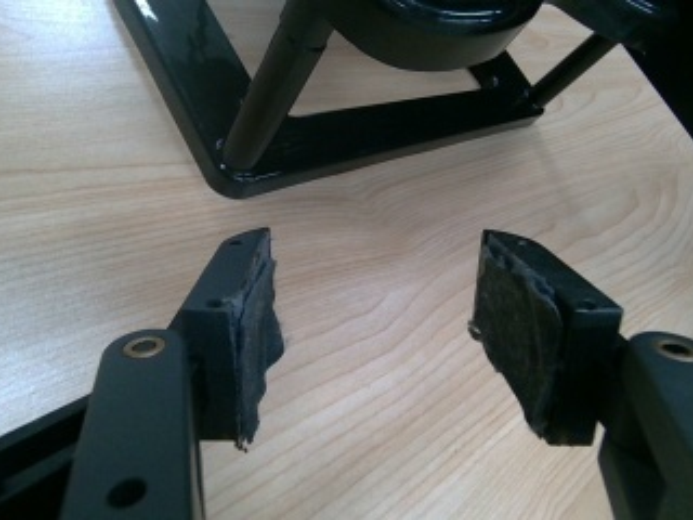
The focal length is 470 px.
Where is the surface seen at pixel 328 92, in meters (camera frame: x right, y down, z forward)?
(-0.010, -0.091, 0.255)

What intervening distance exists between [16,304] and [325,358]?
107 mm

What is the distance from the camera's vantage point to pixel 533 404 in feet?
0.274

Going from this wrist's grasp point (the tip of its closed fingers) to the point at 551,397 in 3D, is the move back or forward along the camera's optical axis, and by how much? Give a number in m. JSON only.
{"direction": "back", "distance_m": 0.033}

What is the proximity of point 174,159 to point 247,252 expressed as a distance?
11.4 centimetres

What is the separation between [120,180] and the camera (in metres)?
0.174

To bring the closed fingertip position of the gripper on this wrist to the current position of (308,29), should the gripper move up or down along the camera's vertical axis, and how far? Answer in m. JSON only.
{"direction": "up", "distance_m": 0.069}

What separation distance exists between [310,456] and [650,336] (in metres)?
0.124

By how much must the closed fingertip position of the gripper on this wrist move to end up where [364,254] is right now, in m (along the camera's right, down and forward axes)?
(0.003, -0.004, 0.106)

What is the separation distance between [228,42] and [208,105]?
0.042m

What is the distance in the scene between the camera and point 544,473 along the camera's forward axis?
21.5 centimetres

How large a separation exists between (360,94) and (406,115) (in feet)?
0.095

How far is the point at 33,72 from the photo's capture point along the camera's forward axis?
0.175 metres

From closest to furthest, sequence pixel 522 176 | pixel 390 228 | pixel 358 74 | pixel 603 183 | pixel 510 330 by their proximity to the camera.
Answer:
pixel 510 330
pixel 390 228
pixel 358 74
pixel 522 176
pixel 603 183

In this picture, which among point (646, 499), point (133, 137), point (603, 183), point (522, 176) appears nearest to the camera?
point (646, 499)

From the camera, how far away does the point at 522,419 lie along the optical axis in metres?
0.222

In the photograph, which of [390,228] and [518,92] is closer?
[390,228]

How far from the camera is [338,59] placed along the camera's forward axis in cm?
27.2

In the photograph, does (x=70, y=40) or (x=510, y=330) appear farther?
(x=70, y=40)

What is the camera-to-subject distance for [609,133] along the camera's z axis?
1.364ft

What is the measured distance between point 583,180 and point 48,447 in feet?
1.223

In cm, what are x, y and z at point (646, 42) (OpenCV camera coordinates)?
(15.0, -10.9, 24.0)

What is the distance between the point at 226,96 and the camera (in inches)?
7.94

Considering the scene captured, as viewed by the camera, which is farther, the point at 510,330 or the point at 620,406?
the point at 510,330

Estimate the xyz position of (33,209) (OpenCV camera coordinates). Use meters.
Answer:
(-0.106, -0.017, 0.154)

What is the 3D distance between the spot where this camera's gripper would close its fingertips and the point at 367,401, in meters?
0.091

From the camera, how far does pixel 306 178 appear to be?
0.215 metres
